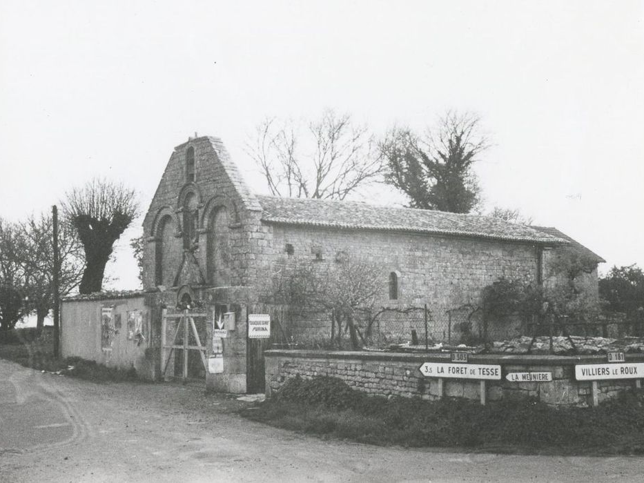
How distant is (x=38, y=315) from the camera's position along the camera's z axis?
4725 cm

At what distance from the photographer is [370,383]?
1439cm

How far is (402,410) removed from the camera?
13.0 m

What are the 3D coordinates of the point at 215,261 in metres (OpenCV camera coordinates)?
(-3.36, 0.64, 21.93)

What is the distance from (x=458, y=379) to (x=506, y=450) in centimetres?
194

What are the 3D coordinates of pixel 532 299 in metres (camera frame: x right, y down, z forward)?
(7.75, 2.15, 25.21)

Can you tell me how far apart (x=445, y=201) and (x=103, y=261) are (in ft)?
71.1

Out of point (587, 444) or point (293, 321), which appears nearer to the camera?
point (587, 444)

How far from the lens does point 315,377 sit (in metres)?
15.8

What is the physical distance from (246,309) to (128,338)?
728 centimetres

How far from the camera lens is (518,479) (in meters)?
9.09

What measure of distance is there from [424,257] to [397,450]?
1342 cm

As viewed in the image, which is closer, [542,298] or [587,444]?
[587,444]

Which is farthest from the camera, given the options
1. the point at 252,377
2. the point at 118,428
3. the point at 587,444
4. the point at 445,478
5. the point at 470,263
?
the point at 470,263

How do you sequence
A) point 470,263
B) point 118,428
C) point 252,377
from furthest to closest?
point 470,263 → point 252,377 → point 118,428

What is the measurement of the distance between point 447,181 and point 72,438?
3683cm

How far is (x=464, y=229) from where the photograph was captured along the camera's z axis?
84.5 feet

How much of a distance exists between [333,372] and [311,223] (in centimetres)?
695

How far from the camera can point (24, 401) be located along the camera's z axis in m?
17.6

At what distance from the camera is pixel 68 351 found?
30978 millimetres

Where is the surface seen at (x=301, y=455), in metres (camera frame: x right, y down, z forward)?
(-0.32, 3.39, 10.96)

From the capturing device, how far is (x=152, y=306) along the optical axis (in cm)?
2356
